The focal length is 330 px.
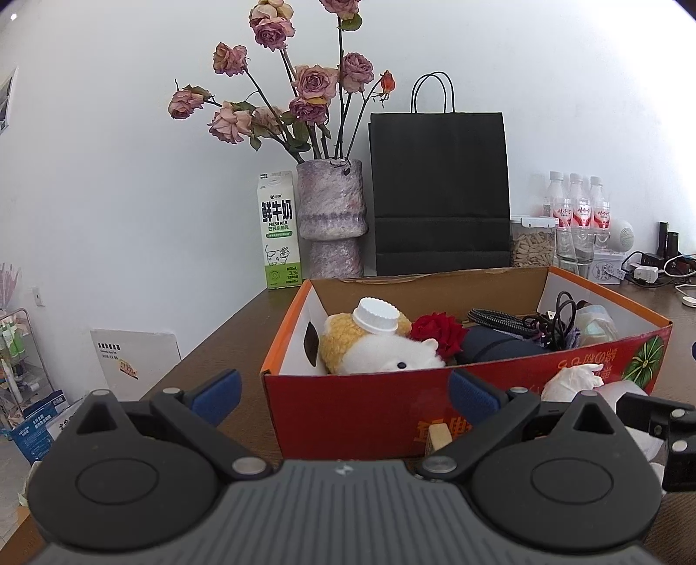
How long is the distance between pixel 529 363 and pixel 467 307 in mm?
237

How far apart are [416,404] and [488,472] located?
0.413ft

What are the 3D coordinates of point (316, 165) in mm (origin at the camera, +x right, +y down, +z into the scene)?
(-52, -224, 549)

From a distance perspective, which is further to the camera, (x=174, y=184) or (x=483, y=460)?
(x=174, y=184)

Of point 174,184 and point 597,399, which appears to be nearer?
point 597,399

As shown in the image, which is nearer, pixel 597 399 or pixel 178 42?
pixel 597 399

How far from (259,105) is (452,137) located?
1.400ft

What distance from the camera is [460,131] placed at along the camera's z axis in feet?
1.691

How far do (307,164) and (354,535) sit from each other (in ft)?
1.916

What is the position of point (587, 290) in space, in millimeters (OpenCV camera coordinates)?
(279, 0, 300)

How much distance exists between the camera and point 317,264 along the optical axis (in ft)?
2.046

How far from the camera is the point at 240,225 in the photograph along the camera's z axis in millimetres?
723

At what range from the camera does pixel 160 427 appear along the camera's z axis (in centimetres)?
8.0

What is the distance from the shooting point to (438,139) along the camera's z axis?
0.529 meters

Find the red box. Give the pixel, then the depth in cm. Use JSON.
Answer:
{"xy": [370, 413], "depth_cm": 17.8}

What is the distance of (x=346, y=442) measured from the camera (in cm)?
18.6

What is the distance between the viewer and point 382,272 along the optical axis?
0.593 meters

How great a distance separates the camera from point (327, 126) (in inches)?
23.38
